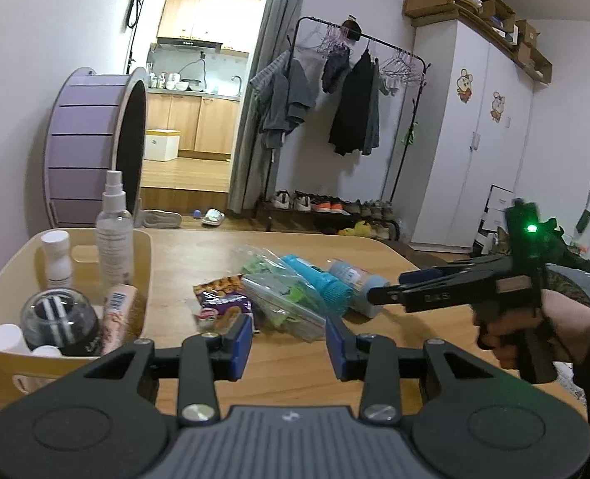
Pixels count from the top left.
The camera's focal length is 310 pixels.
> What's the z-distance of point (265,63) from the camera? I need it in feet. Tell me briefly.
It's 5.9 feet away.
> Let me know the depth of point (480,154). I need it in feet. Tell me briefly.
6.8 feet, roughly.
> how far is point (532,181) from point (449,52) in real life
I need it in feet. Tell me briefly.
4.6 feet
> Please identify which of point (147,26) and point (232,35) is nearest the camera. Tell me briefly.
Point (147,26), by the look of it.
